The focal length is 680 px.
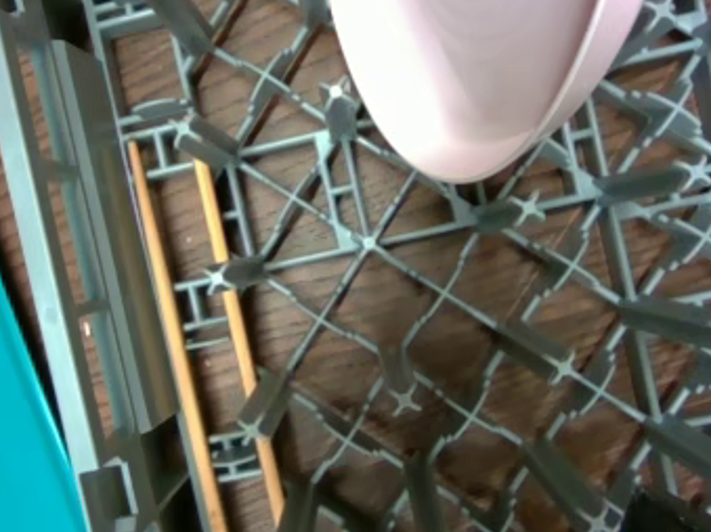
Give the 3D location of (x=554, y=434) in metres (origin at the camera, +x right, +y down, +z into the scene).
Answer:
(0.089, 0.076, 0.316)

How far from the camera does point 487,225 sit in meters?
0.296

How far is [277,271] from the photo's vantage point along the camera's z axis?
1.026 ft

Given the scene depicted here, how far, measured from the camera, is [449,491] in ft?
1.034

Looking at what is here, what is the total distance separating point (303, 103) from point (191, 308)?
0.106 m

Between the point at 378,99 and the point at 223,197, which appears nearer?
the point at 378,99

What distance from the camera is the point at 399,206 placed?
30.7 centimetres

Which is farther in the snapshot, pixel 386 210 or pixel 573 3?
pixel 386 210

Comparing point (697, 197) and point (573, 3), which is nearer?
point (573, 3)

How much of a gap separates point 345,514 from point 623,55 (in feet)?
0.770

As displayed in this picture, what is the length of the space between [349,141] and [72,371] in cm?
15.4

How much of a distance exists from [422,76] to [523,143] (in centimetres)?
7.0

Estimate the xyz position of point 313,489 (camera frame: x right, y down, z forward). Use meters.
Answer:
(-0.019, 0.101, 0.307)

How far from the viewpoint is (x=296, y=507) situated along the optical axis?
0.287 metres

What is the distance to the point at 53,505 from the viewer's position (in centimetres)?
32.2

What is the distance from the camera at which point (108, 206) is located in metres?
0.268

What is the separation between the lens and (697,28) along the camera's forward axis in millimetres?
296
